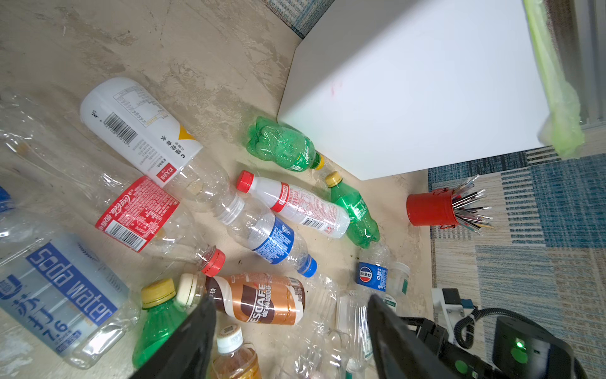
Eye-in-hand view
Query: Quick one: depth of point [259, 99]? Tell me briefly.
Result: Around 38.3 cm.
Query: how far between point [259, 99] and point [187, 313]
Tell me briefly.
Result: roughly 32.0 cm
Query: Distance of point [187, 313] from the lens? Tell me briefly.
Result: Around 24.4 cm.
Query: Is point [507, 303] farther from the camera than point [335, 236]? Yes or no?
Result: Yes.
Query: From where this photo was taken, how far away is point [100, 67]? Answer in a sentence.
Result: Point [100, 67] sits about 25.5 cm away.
Query: How far off is point [151, 200] from whoever took this picture? Answer in a sentence.
Result: It's about 21.2 cm away.
